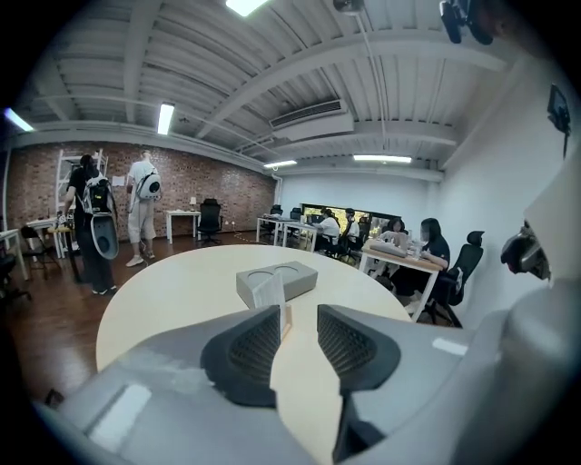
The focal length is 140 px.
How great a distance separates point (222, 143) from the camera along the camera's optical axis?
304.4 centimetres

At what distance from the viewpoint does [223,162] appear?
3335mm

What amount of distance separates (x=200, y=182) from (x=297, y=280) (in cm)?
385.1

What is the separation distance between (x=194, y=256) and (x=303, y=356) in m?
0.596

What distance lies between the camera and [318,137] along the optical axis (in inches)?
87.49

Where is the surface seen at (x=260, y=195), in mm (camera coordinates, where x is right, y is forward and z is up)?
(-1093, 4536, 1346)

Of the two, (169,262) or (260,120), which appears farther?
(260,120)

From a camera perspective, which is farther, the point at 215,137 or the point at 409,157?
the point at 215,137

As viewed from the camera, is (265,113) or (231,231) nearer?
(265,113)

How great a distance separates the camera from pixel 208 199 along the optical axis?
2738 millimetres

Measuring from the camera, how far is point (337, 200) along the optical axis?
376.4 centimetres

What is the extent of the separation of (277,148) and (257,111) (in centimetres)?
101.4

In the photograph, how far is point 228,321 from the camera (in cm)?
7.8

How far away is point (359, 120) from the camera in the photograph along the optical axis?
177.1cm

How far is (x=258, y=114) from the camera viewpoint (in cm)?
201.7

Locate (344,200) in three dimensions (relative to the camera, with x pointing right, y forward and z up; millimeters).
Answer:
(1448, 3646, 972)

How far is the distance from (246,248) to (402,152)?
3.540 m
